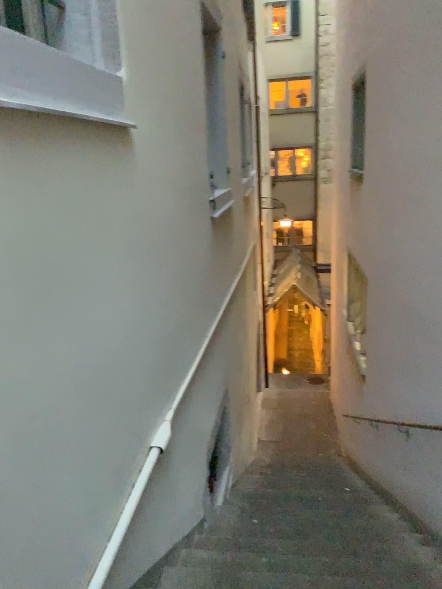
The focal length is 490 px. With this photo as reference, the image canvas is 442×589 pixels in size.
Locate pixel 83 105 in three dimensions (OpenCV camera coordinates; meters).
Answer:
(-0.47, -0.62, 1.66)

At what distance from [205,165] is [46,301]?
3.01 meters

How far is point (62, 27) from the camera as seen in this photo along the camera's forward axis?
178 centimetres

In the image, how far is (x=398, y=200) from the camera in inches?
158

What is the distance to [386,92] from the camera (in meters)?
4.23

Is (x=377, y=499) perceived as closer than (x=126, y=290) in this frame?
No

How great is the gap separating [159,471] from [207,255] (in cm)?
201

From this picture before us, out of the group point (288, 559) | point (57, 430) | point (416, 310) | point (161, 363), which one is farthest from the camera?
point (416, 310)

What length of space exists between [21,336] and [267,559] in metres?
2.33

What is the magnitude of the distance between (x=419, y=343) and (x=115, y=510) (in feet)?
8.65

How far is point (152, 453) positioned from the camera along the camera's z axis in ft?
8.11

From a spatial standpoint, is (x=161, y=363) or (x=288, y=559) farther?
(x=288, y=559)

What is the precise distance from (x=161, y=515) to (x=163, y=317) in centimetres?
109

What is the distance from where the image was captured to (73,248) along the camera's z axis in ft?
5.26

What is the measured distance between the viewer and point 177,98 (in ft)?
10.3

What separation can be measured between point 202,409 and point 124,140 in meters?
2.29

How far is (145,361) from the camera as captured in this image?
7.91 feet

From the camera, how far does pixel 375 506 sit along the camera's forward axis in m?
4.14

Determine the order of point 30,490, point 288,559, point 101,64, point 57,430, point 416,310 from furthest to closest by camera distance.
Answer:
point 416,310
point 288,559
point 101,64
point 57,430
point 30,490

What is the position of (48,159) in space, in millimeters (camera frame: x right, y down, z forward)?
(-503, -379, 1430)

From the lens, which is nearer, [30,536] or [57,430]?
[30,536]

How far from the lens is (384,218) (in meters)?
4.38

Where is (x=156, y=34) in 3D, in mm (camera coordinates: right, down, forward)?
(-350, -1398, 2693)
